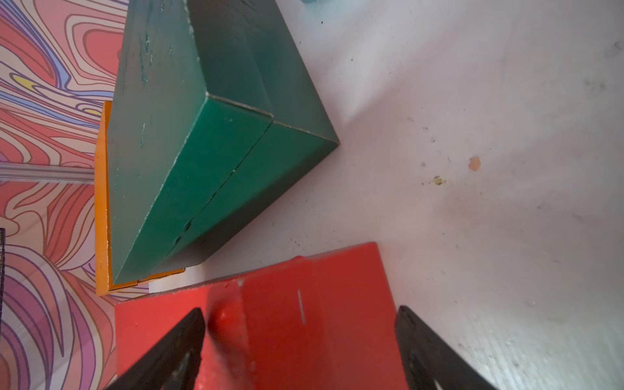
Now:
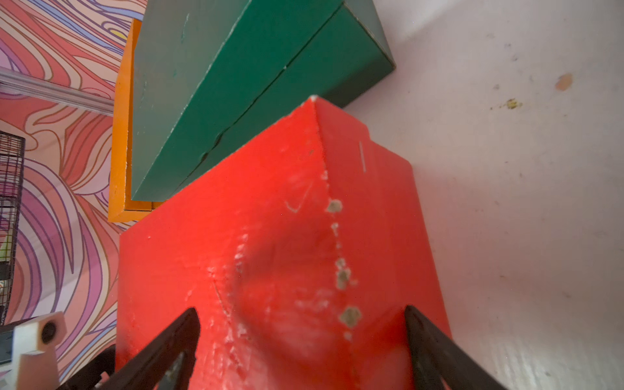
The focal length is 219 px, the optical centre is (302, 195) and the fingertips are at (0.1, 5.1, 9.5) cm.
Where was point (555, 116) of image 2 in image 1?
[473, 193]
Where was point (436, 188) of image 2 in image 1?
[390, 256]
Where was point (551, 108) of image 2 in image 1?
[469, 186]
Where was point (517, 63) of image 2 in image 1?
[436, 145]
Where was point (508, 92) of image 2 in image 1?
[433, 170]
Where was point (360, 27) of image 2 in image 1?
[296, 130]
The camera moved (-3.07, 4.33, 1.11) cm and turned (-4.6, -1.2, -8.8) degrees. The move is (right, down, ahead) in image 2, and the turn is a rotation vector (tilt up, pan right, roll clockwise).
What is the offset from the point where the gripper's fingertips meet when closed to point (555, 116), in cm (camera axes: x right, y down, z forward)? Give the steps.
Match in image 1: (473, 193)
Lens distortion: small
Without the rotation = (473, 193) rotated by (4.6, 1.2, 8.8) degrees = (480, 202)
Parallax in y = 202 − 116 = 86 px
Pixels from centre = 202 − 195 = 7 px
Depth = (focal length × move down − pixels from centre × move ahead) ÷ parallax = (219 × 4.33 − 7 × 1.11) ÷ 86 = (948.27 − 7.77) ÷ 86 = 940.5 ÷ 86 = 10.9 cm
Right of the camera ≈ 12.6 cm
Down from the camera ≈ -3.6 cm
From the fingertips = (right, down, depth) − fingertips = (12.6, -3.6, 10.9) − (0.1, 5.1, 9.5) = (12.5, -8.7, 1.4) cm
Between the fingers? no
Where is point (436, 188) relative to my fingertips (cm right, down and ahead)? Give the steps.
Match in image 1: (390, 256)
Lens distortion: small, but non-square pixels can throw off triangulation
Depth ≈ 15.1 cm
Right of the camera = (x − centre x) × depth ÷ focal length = (436 − 302) × 15.1 ÷ 219 = 9.2 cm
Down from the camera = (y − centre y) × depth ÷ focal length = (188 − 195) × 15.1 ÷ 219 = -0.5 cm
From the fingertips = (right, down, depth) − fingertips = (9.2, -0.5, 15.1) − (0.1, 5.1, 9.5) = (9.1, -5.6, 5.6) cm
Between the fingers? no
